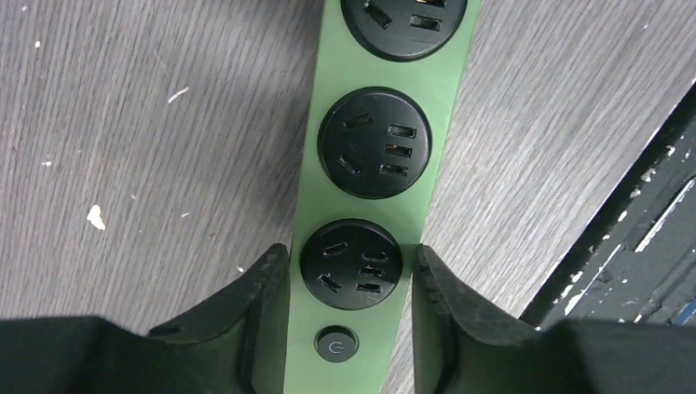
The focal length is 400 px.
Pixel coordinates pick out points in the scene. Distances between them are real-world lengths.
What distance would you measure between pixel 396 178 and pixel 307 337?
0.053 meters

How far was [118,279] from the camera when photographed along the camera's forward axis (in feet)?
0.586

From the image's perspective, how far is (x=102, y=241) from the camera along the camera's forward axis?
0.172m

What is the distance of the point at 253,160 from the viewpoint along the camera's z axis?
0.161 metres

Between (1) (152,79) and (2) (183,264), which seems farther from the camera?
(2) (183,264)

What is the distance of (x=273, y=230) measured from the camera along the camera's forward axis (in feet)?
0.562

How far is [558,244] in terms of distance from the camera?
176 mm

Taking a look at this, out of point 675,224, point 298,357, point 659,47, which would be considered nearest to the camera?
point 298,357

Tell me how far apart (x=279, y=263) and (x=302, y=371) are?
0.130ft

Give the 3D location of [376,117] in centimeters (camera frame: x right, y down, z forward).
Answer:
(0.8, -2.3, 11.6)

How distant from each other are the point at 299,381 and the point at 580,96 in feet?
0.477

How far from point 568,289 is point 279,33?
167mm

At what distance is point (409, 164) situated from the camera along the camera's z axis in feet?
0.393

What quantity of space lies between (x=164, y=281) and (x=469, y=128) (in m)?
0.146

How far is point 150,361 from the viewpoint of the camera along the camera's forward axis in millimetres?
33

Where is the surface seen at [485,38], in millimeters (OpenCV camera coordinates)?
(50, -58, 147)

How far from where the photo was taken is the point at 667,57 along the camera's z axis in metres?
0.149

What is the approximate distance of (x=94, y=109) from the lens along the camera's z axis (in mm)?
154

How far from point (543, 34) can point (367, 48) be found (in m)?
0.077

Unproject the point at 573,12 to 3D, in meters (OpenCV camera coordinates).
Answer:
(0.081, -0.067, 0.144)

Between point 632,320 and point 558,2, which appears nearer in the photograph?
point 558,2

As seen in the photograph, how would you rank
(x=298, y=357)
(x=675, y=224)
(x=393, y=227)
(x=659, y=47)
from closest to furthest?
(x=298, y=357) < (x=393, y=227) < (x=659, y=47) < (x=675, y=224)
